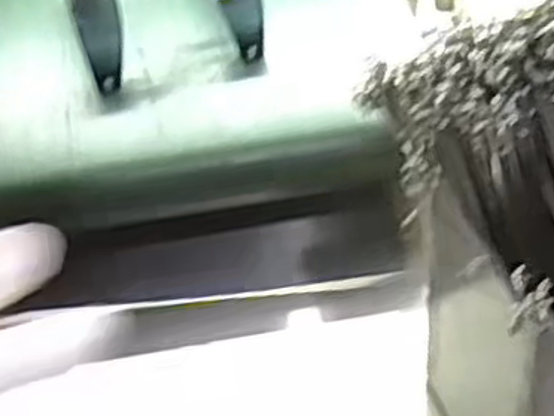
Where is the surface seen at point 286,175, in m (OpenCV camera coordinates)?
(0.009, -0.030, 0.876)

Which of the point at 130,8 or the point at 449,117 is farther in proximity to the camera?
the point at 130,8

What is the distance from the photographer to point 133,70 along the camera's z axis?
90.6cm

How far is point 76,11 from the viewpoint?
89.7 cm

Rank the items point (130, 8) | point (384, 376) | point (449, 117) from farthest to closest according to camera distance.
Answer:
1. point (130, 8)
2. point (384, 376)
3. point (449, 117)

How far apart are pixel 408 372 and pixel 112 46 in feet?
1.31

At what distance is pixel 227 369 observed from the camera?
794 millimetres

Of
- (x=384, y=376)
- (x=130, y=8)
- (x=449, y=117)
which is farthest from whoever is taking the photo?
(x=130, y=8)

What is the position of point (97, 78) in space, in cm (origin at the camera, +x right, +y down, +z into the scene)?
(-16.6, -12.0, 90.2)

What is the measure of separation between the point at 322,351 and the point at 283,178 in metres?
0.16

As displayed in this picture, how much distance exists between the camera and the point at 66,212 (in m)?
0.82

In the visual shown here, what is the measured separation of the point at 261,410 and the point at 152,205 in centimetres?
19.8

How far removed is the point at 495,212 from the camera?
58.9 cm

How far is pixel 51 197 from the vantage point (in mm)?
832

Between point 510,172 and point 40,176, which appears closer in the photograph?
point 510,172

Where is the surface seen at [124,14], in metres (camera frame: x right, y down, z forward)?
(-0.142, -0.180, 0.905)

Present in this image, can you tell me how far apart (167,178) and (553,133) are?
0.37 m

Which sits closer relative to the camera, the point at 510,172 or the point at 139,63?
the point at 510,172

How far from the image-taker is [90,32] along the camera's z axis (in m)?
0.90

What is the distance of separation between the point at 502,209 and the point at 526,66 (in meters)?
0.09

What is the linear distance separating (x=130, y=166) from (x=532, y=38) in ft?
1.31

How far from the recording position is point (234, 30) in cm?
92.1

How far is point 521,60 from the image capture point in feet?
1.90
